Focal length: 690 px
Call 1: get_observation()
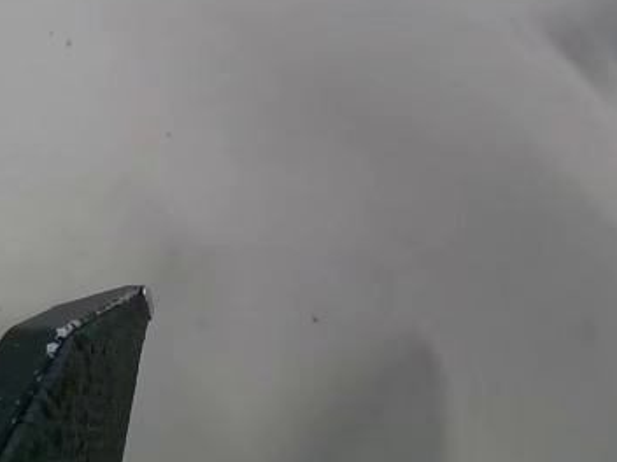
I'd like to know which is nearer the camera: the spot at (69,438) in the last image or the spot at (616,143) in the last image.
the spot at (69,438) in the last image

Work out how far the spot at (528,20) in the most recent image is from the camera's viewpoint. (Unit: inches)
6.9 in

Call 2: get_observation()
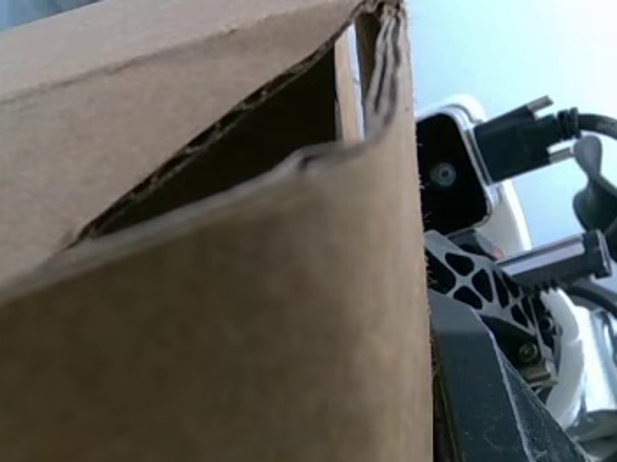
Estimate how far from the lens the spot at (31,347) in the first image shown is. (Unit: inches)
2.8 in

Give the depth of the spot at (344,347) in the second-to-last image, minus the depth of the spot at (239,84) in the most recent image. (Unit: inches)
2.3 in

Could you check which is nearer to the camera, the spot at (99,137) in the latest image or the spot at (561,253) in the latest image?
the spot at (99,137) in the latest image

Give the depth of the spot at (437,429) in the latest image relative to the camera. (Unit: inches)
2.6 in

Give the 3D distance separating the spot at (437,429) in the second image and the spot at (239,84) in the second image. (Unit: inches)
1.5 in

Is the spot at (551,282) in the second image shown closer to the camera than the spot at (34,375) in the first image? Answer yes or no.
no

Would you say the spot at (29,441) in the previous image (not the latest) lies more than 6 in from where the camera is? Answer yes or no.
no

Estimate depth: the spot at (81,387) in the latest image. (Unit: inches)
2.0 in

